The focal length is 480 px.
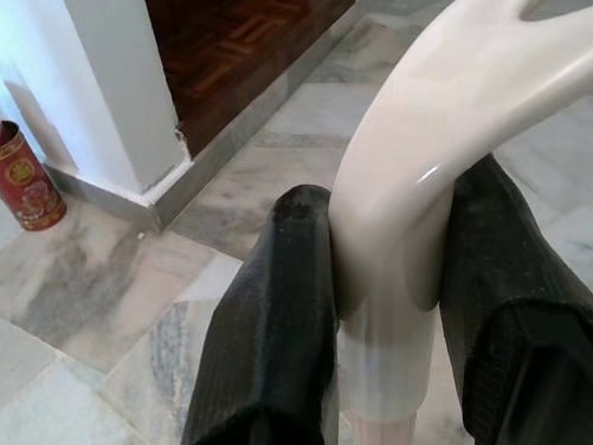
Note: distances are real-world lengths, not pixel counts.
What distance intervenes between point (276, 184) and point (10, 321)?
589 mm

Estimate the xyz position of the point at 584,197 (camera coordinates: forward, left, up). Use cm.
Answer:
(103.0, -63.9, 5.7)

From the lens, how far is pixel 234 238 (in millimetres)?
1006

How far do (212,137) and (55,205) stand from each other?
0.367 meters

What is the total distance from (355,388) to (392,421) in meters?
0.022

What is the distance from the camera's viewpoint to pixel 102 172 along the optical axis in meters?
0.979

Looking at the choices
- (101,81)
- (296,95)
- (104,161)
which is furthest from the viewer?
(296,95)

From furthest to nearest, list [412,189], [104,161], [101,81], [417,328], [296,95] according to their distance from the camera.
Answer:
[296,95]
[104,161]
[101,81]
[417,328]
[412,189]

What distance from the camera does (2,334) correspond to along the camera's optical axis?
901 mm

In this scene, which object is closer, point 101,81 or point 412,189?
point 412,189

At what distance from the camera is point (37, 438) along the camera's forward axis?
0.789m

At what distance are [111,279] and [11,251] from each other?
246 millimetres

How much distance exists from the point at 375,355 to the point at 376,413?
2.6 centimetres

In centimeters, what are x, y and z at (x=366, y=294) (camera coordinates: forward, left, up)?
(7.9, -1.2, -1.2)

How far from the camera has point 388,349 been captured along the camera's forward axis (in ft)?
0.309

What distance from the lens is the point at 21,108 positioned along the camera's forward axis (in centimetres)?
96.9

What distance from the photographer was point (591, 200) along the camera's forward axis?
102.1cm

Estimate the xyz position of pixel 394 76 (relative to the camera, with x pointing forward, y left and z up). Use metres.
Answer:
(0.070, -0.015, 0.022)

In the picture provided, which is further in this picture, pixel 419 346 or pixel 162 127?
pixel 162 127

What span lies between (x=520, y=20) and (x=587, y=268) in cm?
101.4

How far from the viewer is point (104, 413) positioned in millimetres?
803

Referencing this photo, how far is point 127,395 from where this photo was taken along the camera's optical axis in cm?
81.8

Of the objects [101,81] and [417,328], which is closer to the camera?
[417,328]
